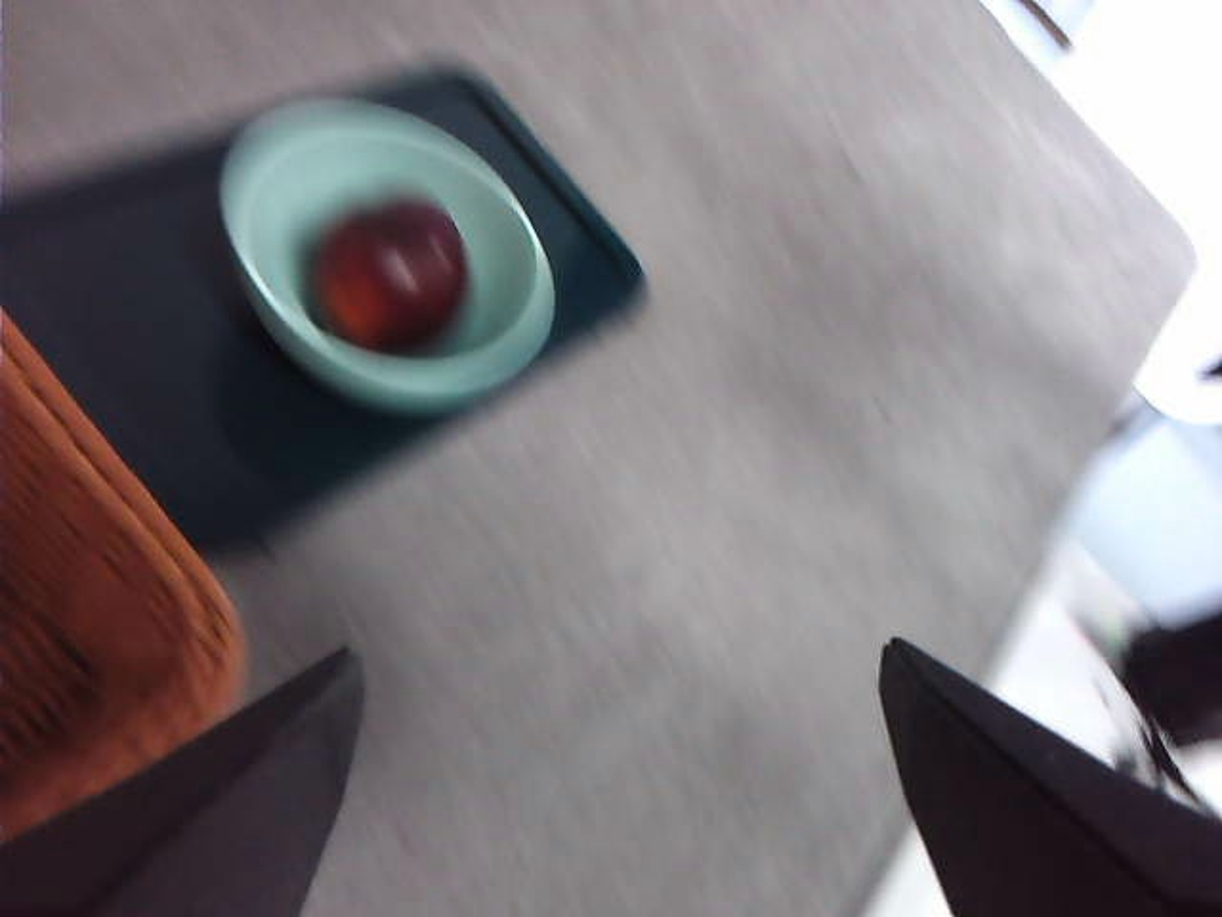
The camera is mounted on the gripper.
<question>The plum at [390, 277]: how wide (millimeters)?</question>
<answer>62 millimeters.</answer>
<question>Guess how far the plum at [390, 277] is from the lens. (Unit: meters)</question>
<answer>0.342 meters.</answer>
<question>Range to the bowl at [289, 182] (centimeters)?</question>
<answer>35.1 centimeters.</answer>
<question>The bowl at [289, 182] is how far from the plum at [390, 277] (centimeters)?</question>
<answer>5.9 centimeters.</answer>
